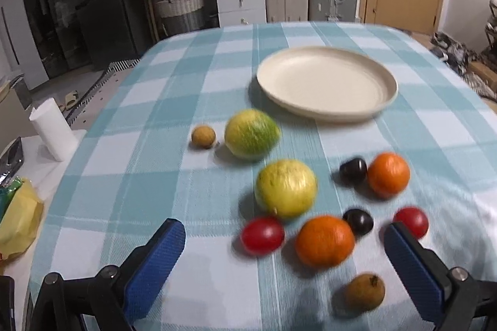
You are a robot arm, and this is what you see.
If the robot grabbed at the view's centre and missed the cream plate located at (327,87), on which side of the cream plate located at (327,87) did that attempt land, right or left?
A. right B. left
B. left

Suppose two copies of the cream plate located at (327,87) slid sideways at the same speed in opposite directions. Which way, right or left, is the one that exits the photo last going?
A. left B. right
A. left

